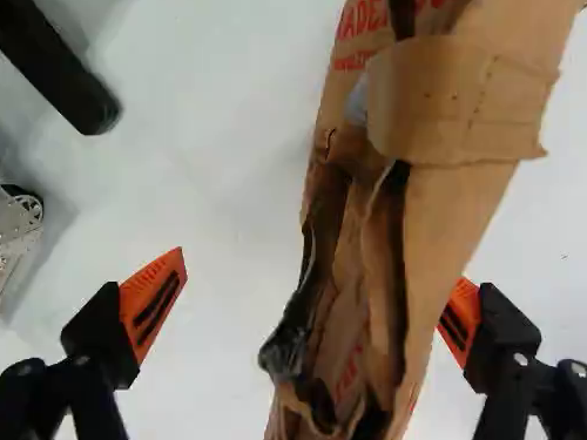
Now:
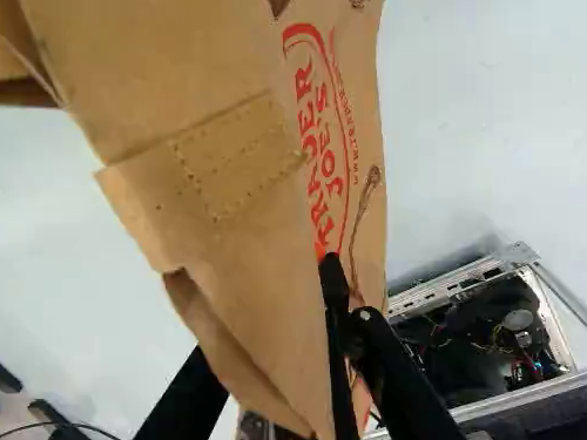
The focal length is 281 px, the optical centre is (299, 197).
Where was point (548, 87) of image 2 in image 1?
out of view
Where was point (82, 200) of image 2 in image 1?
[170, 377]
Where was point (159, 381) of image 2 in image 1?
out of view
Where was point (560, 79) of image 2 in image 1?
out of view
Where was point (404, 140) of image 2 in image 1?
[584, 234]
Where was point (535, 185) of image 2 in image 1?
out of view
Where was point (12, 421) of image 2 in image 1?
out of view
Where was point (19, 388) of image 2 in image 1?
out of view
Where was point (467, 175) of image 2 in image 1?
out of view
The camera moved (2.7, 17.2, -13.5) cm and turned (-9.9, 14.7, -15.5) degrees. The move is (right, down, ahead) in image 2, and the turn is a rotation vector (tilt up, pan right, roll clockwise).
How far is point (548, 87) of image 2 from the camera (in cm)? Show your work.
In image 1: out of view, so can't triangulate
Depth ≈ 49.1 cm
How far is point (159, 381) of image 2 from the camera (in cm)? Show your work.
In image 1: out of view, so can't triangulate
Depth ≈ 98.4 cm
